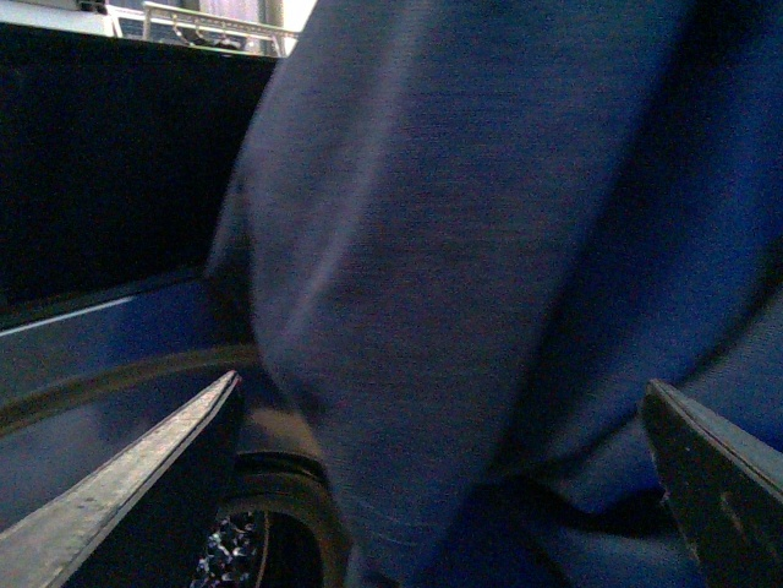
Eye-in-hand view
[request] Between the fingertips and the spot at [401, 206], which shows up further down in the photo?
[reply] In the photo, the fingertips appear further down.
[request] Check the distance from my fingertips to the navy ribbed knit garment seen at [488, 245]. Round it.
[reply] 3 centimeters in a straight line.
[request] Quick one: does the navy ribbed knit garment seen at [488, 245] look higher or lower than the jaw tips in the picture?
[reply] In the picture, the navy ribbed knit garment seen at [488, 245] appears higher than the jaw tips.
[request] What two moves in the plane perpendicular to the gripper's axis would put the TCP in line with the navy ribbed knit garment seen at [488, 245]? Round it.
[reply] The gripper should go 1 centimeter to the right and 3 centimeters up.
